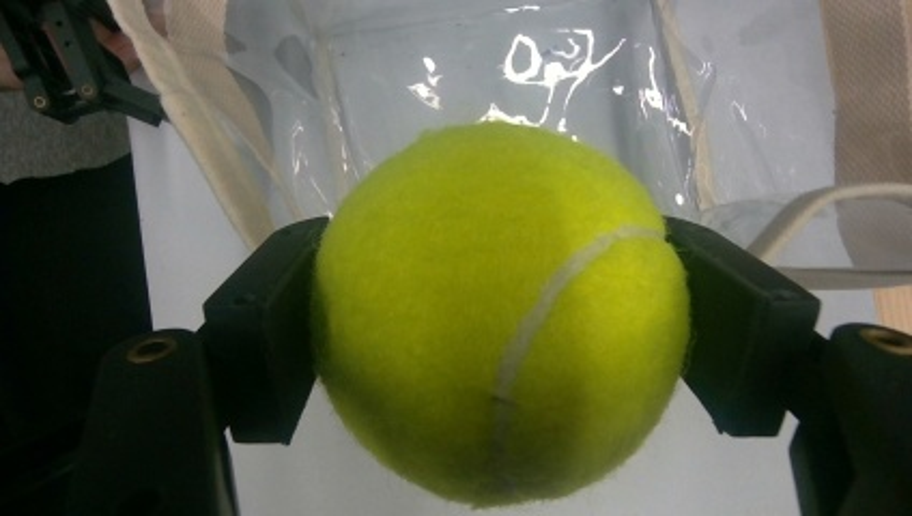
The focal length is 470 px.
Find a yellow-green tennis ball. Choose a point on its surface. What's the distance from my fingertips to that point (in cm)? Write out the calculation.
Where the fingertips would meet: pixel (492, 284), depth ~ 11.2 cm
Yellow-green tennis ball: pixel (502, 304), depth ~ 6.5 cm
Ahead = object depth - fingertip depth = 6.5 - 11.2 = -4.7 cm
Right of the fingertips ~ -0.2 cm
Down from the fingertips ~ 0.0 cm
Total distance = sqrt(ahead**2 + right**2 + down**2) = sqrt((-4.7)**2 + (-0.2)**2 + 0.0**2) = 4.7 cm
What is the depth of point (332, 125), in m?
0.330
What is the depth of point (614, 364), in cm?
6.8
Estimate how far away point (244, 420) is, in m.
0.075
